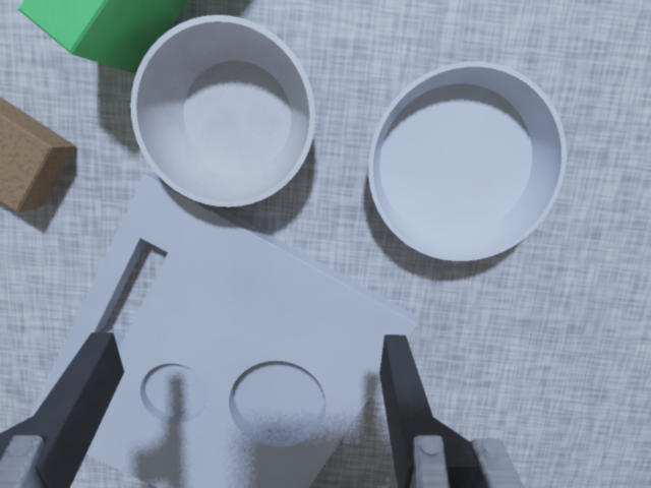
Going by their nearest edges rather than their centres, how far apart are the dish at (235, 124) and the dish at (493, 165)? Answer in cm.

2.4 centimetres

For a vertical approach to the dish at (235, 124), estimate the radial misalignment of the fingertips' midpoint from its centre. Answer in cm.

7.7 centimetres

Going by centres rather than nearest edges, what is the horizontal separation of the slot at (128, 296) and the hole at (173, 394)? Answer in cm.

5.3 centimetres

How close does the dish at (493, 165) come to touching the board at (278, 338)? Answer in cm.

3.2 centimetres

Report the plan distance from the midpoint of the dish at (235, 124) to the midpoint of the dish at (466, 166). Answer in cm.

9.8 centimetres

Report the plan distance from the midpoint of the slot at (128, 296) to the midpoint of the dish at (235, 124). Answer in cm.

9.4 centimetres

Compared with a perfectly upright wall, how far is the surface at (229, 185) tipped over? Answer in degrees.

25 deg

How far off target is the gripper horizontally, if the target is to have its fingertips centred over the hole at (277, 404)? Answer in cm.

5.9 centimetres

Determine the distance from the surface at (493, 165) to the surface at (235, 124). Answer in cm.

11.5 centimetres

